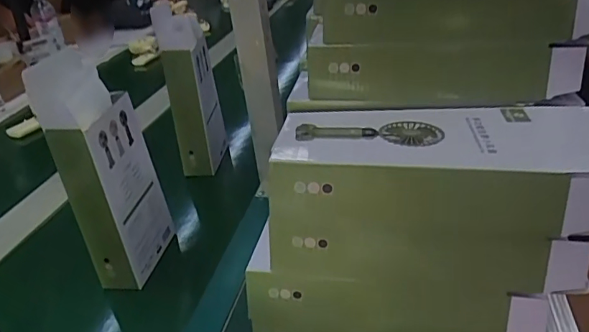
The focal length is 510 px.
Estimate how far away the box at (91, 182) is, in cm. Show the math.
Endpoints: (52, 54), (143, 284)
Real span ≈ 28.1 cm
Apparent span = √((143 − 52)² + (284 − 54)²) = 247 px
Distance = focal length × real span / apparent span = 510 × 28.1 / 247 = 58.0 cm
